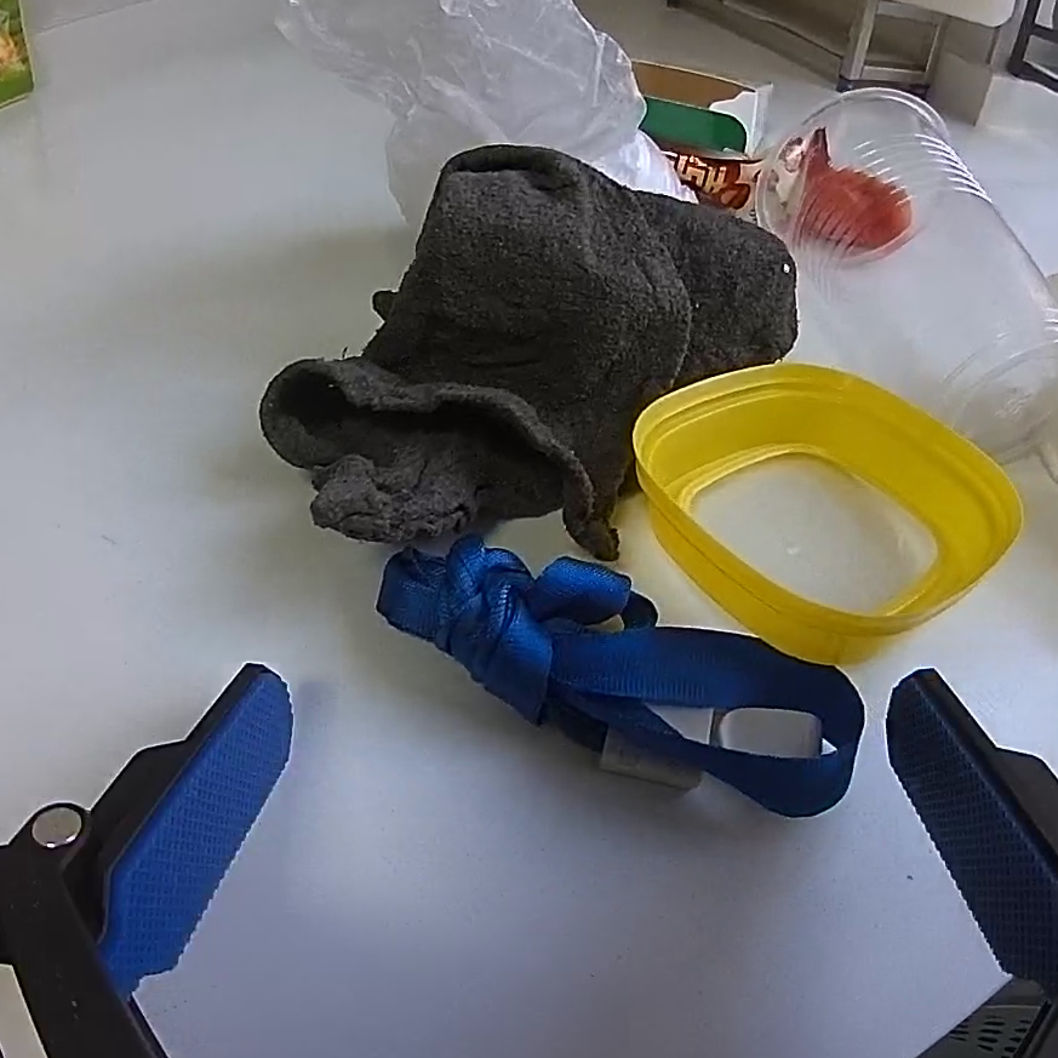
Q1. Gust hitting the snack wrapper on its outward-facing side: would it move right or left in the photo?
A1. Left

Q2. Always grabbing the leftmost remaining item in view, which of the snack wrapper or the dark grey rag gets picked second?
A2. The snack wrapper

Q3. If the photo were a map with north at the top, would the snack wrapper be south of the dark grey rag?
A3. No

